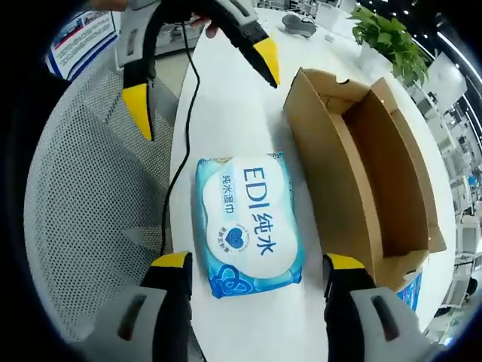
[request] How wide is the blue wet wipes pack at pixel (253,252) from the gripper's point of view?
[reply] 3.2 inches
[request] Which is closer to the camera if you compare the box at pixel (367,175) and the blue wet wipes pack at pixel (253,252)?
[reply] The blue wet wipes pack
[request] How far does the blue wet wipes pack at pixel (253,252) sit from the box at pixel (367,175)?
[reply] 9.3 inches
